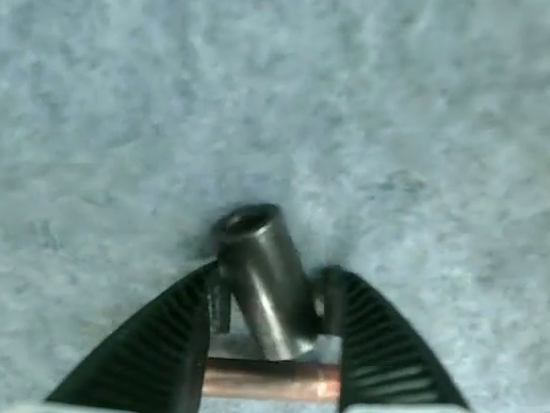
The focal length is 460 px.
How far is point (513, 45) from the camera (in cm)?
9.5
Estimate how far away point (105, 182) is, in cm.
10.6
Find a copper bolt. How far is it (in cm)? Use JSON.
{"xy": [243, 379], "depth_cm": 12.1}
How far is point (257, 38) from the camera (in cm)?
9.4
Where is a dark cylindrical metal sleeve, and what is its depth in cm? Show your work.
Position in the image: (262, 268)
Endpoints: (237, 209), (298, 355)
Span in the image = sqrt((298 - 237)^2 + (355 - 209)^2) = 158 px
True span ≈ 3.7 cm
Depth = focal length * true span / span in the image = 460 * 3.7 / 158 = 10.8 cm
